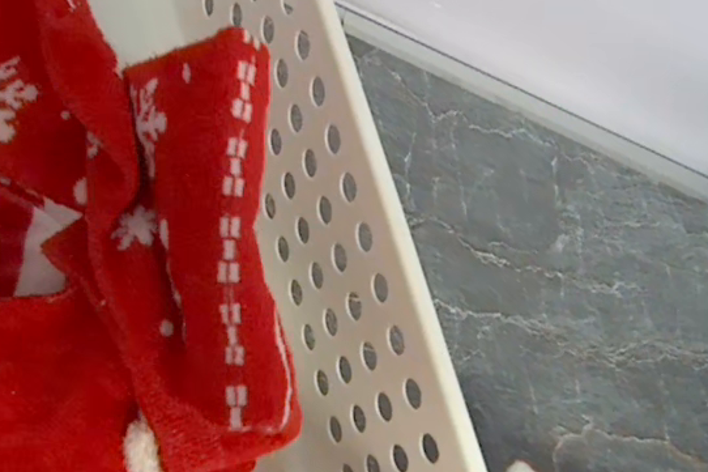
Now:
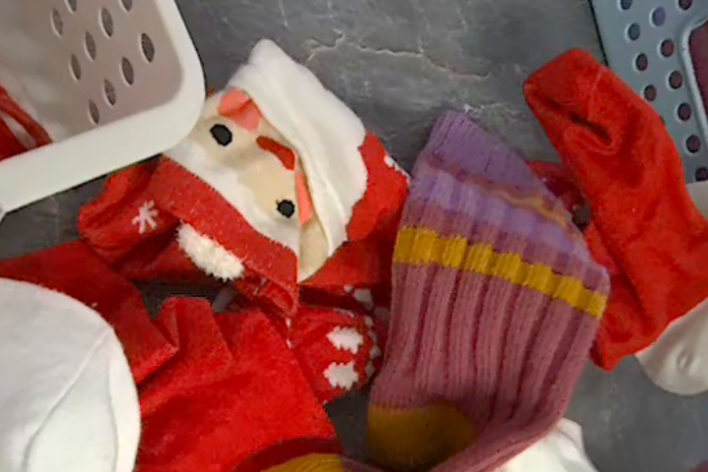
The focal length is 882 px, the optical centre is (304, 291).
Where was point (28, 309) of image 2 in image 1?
out of view
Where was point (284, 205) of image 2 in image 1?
out of view
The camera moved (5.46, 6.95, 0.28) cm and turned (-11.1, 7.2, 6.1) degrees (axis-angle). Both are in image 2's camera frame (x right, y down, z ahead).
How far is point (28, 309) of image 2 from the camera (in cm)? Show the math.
In image 1: out of view, so can't triangulate
Estimated depth ≈ 24.0 cm
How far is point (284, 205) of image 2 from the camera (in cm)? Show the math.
In image 1: out of view, so can't triangulate
Estimated depth ≈ 30.1 cm
